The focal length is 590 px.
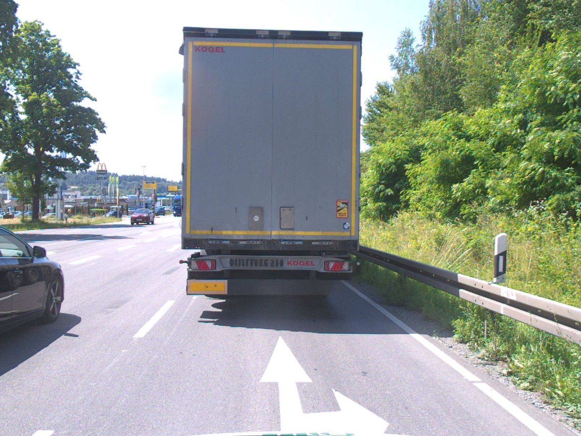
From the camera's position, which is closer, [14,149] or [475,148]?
[475,148]

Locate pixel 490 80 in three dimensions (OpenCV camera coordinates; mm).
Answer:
(7837, -5152, 23160)

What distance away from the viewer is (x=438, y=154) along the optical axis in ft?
71.0

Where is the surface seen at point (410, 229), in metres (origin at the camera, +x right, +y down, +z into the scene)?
(4.54, 0.41, 22.30)

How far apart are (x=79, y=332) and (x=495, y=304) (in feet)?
16.7

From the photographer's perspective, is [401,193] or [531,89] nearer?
[531,89]

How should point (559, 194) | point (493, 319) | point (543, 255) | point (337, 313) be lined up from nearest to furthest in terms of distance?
point (493, 319), point (337, 313), point (543, 255), point (559, 194)

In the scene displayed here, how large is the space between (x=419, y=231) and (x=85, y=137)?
4027cm

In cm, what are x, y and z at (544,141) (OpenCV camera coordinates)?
(621, -178, 1448)

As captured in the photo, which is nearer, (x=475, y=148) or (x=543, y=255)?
(x=543, y=255)

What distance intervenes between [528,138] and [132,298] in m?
10.9

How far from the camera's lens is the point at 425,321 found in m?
8.88

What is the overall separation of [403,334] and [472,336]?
2.84 feet

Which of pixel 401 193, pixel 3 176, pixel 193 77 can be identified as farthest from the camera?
pixel 3 176

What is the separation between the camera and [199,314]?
874 centimetres

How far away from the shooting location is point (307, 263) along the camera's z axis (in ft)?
28.1

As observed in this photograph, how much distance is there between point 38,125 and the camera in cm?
5422

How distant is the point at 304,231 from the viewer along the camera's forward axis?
27.4ft

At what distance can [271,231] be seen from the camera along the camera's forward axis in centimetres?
829

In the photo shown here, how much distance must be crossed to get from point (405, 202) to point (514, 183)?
12689 mm

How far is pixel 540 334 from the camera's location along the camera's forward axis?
6.12 meters

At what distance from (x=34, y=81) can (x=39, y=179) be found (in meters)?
8.62

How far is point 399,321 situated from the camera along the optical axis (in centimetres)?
852
